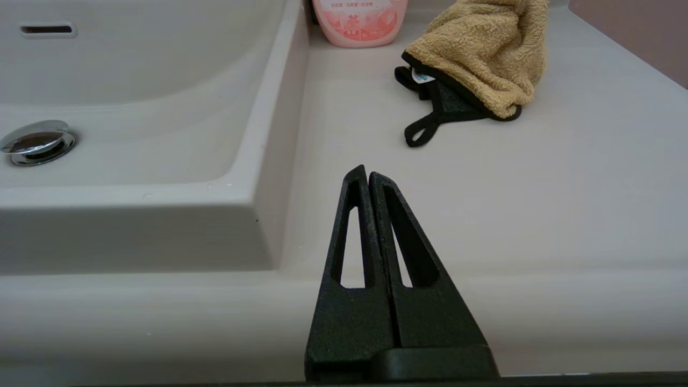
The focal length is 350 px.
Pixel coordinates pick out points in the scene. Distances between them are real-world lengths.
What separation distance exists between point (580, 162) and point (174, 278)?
0.305 m

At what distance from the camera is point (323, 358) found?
66mm

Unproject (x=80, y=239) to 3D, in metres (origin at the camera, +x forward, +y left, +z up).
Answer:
(0.186, 0.144, -0.024)

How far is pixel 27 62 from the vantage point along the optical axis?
1.366 feet

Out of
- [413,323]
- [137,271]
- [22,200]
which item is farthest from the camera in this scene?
[137,271]

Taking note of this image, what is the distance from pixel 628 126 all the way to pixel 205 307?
0.367 metres

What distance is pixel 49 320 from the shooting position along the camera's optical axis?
0.185 meters

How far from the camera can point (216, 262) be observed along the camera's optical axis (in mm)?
201

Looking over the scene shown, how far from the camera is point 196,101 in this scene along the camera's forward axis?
0.398 metres

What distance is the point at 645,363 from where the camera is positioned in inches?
7.34

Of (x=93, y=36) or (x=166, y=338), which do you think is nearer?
(x=166, y=338)

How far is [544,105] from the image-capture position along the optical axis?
12.96 inches

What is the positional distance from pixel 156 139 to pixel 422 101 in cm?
27.9

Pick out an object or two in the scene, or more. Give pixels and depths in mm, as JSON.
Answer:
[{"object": "towel", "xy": [479, 58], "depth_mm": 301}, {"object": "tabletop", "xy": [483, 204], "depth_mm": 246}]

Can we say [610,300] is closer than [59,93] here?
Yes

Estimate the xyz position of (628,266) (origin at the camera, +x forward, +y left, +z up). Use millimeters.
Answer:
(208, -171, -43)

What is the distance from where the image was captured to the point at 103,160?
351 millimetres

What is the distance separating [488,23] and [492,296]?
226 mm
